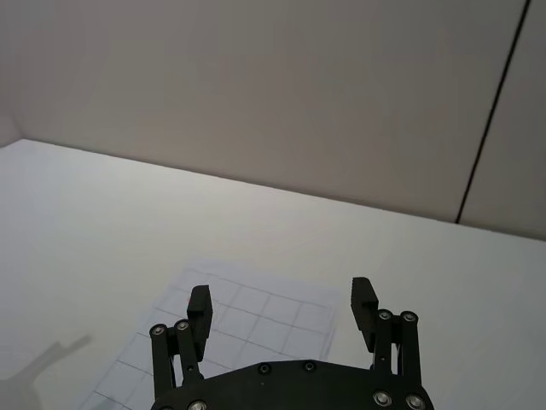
* **the spot at pixel (399, 84) distance from viewpoint:** 0.379 meters
* **the spot at pixel (346, 145) rearward offset from the spot at pixel (445, 72):** 0.103 meters
* **measured depth of the spot at pixel (318, 206):** 0.503 meters
